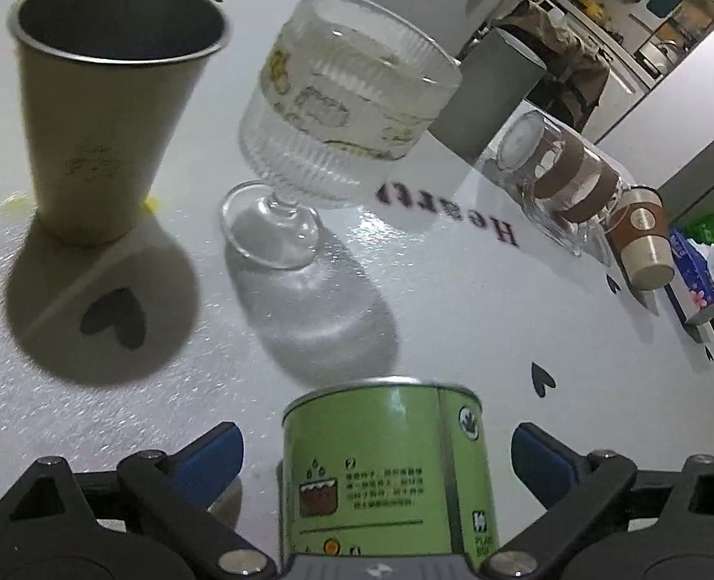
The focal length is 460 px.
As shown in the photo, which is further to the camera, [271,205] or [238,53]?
[238,53]

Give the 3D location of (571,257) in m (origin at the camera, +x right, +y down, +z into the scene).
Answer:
(0.203, -0.034, 0.403)

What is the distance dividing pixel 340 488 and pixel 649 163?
2.038 m

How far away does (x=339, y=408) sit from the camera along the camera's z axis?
131 millimetres

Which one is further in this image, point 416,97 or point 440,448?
point 416,97

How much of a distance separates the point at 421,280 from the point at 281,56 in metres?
0.163

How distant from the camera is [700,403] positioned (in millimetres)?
404

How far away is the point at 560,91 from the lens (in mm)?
1213

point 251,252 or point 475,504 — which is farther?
point 251,252

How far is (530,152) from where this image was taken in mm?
381

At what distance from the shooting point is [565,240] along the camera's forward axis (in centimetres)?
41.2

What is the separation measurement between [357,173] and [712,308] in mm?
544

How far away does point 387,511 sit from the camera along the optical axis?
11.4 cm

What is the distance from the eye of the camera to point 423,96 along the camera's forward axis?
0.156 m

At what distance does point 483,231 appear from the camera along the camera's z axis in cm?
34.3

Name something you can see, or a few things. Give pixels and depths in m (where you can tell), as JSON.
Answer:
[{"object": "green tin cup", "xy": [388, 466], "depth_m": 0.120}, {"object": "metal tumbler", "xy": [109, 107], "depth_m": 0.122}, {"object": "ribbed stemmed glass", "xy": [337, 107]}, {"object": "tissue box", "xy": [698, 273], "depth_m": 0.467}, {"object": "upside-down grey cup", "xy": [493, 91], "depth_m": 0.364}]

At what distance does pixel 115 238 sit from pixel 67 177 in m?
0.051

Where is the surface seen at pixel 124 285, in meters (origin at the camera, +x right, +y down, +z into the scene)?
(-0.102, -0.003, 0.182)
